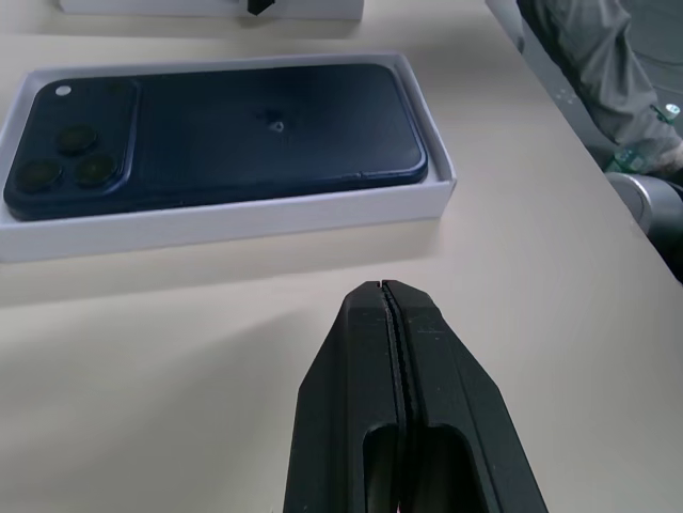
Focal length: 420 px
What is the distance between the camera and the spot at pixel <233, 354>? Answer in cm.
13 cm, roughly.
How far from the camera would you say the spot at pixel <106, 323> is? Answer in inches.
Estimated at 5 in.
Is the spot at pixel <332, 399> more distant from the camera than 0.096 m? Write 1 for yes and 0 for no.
0
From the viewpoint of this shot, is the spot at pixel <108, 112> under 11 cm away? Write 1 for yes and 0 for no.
0
